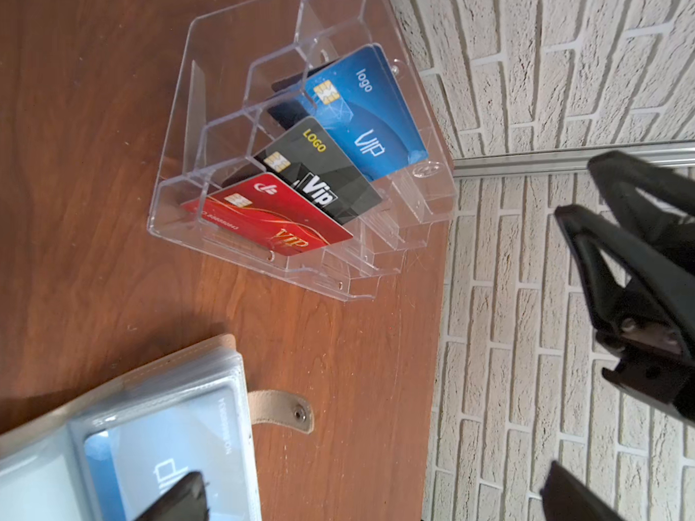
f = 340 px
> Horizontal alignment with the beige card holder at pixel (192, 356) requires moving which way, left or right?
Going by the photo, left.
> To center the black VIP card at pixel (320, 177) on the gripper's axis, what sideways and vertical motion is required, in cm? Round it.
The gripper should go 3 cm left and 5 cm up.
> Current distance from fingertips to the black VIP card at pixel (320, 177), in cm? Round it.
That's about 14 cm.
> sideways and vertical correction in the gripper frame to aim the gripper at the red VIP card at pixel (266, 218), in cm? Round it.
The sideways and vertical offset from the gripper's axis to the red VIP card at pixel (266, 218) is 6 cm left and 3 cm up.
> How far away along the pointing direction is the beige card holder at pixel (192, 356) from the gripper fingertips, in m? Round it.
Roughly 0.08 m ahead of the tips.
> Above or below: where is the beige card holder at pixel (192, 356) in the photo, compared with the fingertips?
In the photo, the beige card holder at pixel (192, 356) is above the fingertips.
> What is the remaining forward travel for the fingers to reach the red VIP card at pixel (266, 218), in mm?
121 mm forward.
